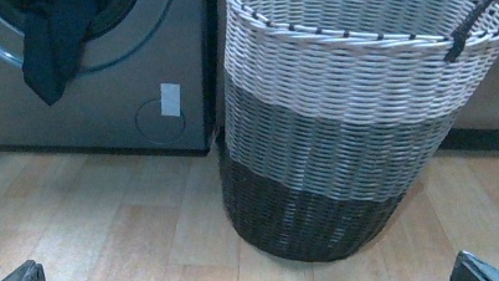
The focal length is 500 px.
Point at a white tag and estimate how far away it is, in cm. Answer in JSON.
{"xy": [171, 90], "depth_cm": 107.8}
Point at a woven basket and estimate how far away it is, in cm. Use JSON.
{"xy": [356, 64], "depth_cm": 65.2}
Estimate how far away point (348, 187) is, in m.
0.77
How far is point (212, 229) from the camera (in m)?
0.97
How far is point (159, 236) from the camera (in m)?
0.96
